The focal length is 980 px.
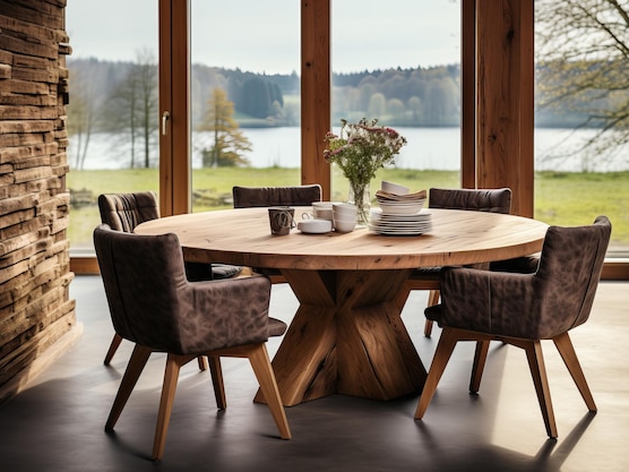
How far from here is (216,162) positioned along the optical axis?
740cm

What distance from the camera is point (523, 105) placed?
23.4 ft

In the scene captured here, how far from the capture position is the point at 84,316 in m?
5.92

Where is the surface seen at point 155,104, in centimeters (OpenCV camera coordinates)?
(-119, -98, 735)

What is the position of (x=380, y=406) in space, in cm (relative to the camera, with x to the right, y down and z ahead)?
(27, 69, 396)

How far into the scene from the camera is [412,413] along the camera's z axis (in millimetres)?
3867

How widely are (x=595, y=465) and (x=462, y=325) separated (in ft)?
2.26

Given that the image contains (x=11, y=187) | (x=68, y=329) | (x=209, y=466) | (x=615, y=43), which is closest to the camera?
(x=209, y=466)

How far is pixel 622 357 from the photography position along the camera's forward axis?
15.7ft

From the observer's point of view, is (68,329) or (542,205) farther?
(542,205)

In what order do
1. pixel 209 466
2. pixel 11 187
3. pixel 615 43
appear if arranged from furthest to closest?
pixel 615 43, pixel 11 187, pixel 209 466

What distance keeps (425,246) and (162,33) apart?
13.8ft

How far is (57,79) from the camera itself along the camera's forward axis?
490 cm

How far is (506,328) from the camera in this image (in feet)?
11.6

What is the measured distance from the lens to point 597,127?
708cm

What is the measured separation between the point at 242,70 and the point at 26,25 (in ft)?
9.92

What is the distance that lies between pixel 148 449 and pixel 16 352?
1.14 meters

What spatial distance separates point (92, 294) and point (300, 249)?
11.2 ft

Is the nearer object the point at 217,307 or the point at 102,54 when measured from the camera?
the point at 217,307

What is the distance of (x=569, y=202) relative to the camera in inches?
282

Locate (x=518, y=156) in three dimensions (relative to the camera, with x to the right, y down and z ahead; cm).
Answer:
(147, -57, 707)

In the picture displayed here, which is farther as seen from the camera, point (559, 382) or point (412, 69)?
point (412, 69)

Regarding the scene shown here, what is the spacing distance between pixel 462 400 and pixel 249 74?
3968 millimetres
